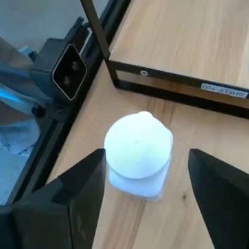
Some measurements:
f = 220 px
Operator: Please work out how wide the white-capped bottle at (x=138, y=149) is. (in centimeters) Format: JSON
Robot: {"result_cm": 3.9}
